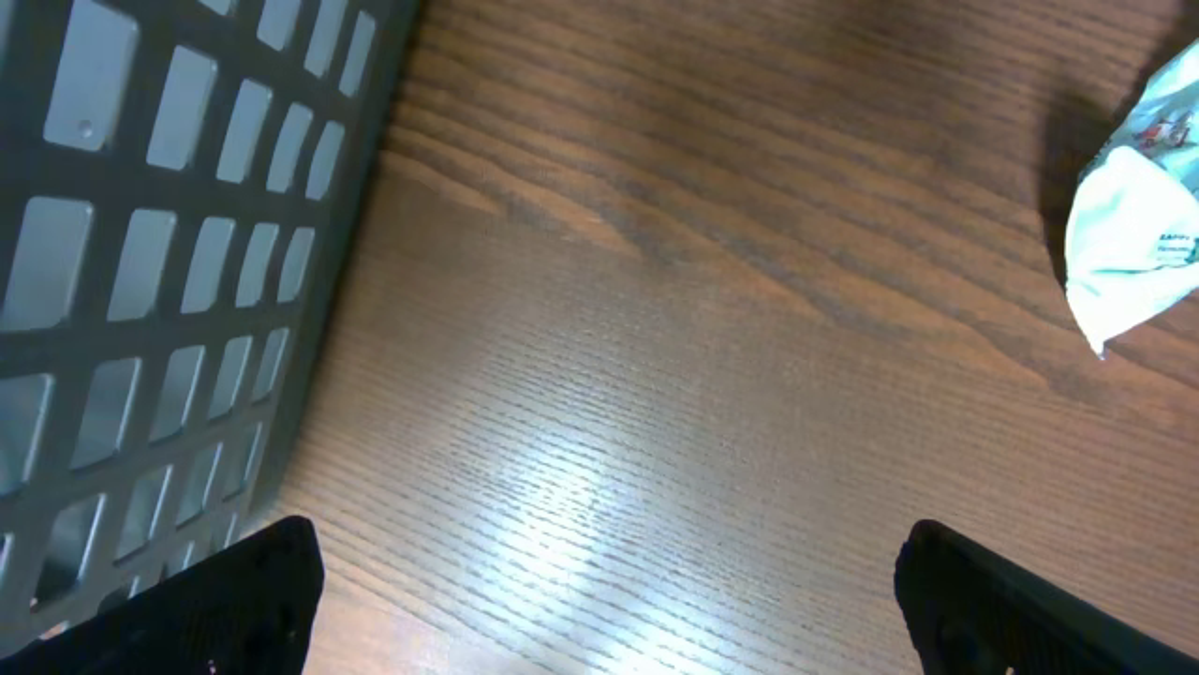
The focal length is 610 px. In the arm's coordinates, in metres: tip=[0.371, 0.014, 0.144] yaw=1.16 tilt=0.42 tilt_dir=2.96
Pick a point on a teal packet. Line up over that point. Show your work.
Teal packet: at (1134, 224)
Where the gripper would land: (639, 402)
Error right in the picture ~ 0.163 m
Error up in the picture ~ 0.067 m
Picture right, in the arm's axes = (cos(yaw), sin(yaw)) = (cos(1.16), sin(1.16)) = (0.399, 0.917)
Picture up, in the arm's axes = (-sin(yaw), cos(yaw)) = (-0.917, 0.399)
Move = error right * picture right + error up * picture up = 0.163 * (0.399, 0.917) + 0.067 * (-0.917, 0.399) = (0.004, 0.176) m
Goal = tip + move = (0.371, 0.014) + (0.004, 0.176) = (0.375, 0.190) m
Distance to move = sqrt(0.004**2 + 0.176**2) = 0.176 m
Already lined up (within 0.02 m)? 0.176 >= 0.02, so no
